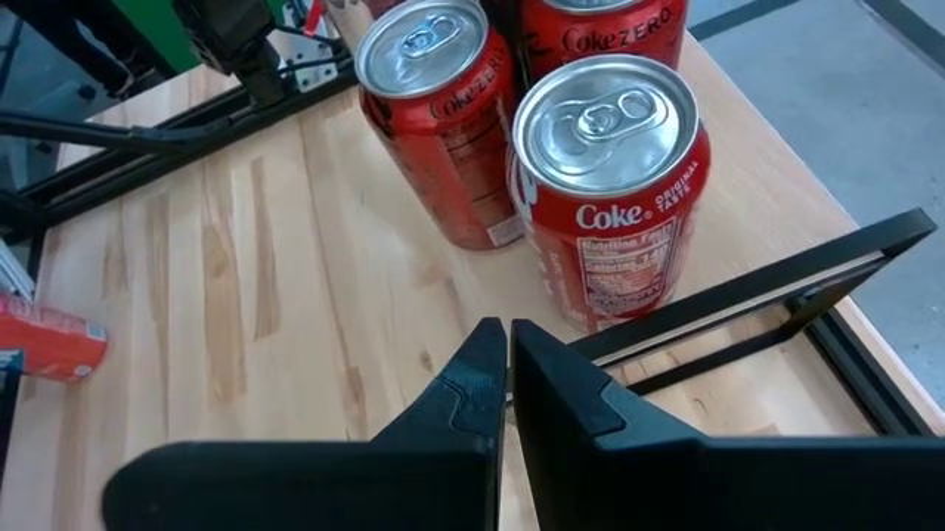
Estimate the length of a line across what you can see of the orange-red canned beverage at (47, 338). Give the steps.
True size ≈ 6.6 cm
Edge pixels: (38, 377), (55, 310)
Size in pixels = √((55 − 38)² + (377 − 310)²) = 69 px
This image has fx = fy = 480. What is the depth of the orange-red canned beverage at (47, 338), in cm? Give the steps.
Depth = focal length × true size / size in pixels = 480 × 6.6 / 69 = 45.9 cm
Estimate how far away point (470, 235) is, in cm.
25.4
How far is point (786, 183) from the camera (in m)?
0.24
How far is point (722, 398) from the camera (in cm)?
34.0
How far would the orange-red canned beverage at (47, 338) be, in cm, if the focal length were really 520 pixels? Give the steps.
Depth = focal length × true size / size in pixels = 520 × 6.6 / 69 = 49.7 cm
